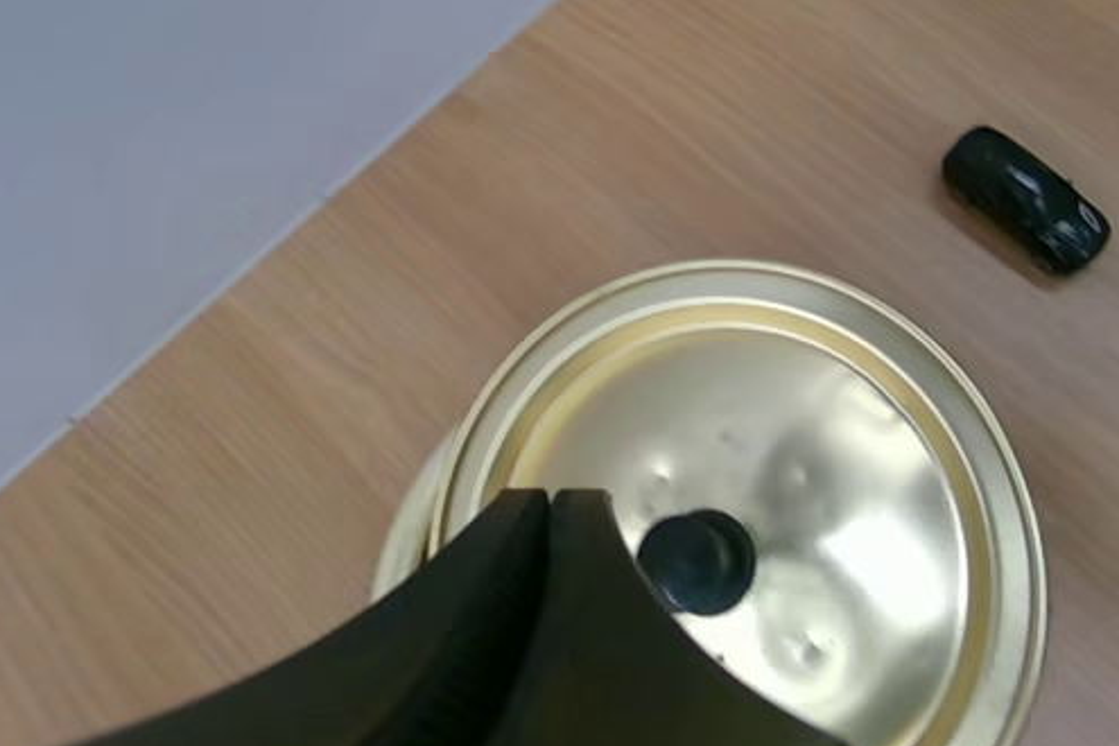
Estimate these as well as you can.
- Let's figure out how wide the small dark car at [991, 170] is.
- 0.027 m.
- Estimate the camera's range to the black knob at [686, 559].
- 0.228 m.
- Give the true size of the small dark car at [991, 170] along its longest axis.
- 0.066 m.
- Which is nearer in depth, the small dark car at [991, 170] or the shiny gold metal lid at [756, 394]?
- The shiny gold metal lid.
